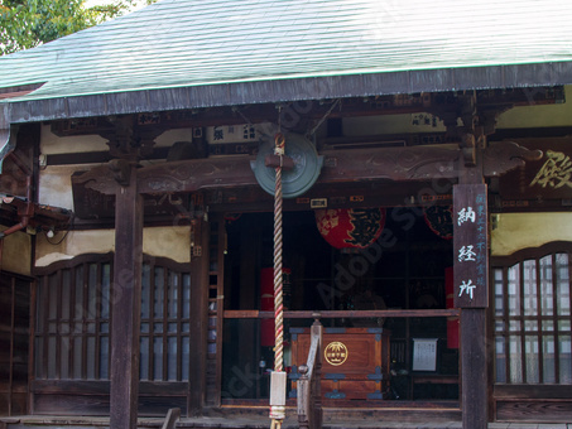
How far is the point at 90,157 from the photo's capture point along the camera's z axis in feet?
31.6

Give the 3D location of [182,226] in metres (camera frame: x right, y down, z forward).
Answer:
(-1.19, 0.14, 9.37)

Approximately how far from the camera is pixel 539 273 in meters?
8.33

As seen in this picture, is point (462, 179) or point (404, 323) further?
point (404, 323)

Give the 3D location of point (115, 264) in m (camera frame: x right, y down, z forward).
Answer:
(-1.60, 0.47, 7.65)

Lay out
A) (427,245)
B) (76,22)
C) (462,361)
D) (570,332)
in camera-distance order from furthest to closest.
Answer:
(76,22)
(427,245)
(570,332)
(462,361)

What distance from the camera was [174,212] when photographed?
369 inches

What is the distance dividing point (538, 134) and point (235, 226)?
4.62 m

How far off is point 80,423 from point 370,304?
566cm

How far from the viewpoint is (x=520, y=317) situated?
8.27 meters

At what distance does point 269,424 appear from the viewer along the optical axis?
317 inches

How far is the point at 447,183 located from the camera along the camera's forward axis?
8.79 meters

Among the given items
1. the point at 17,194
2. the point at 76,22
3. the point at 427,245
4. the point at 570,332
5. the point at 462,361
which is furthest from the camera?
the point at 76,22

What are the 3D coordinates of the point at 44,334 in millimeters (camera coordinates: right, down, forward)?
(-2818, 1408, 9427)

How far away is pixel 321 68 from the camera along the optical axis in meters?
7.05

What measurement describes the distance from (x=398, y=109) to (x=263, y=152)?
4.02ft

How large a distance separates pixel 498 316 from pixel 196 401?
332cm

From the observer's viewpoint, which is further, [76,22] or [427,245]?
[76,22]

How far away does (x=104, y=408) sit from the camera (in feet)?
29.7

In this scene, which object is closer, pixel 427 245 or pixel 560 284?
pixel 560 284

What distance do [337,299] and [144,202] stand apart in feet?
16.0

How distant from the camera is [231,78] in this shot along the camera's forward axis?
7072 mm

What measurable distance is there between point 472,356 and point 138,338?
3053mm
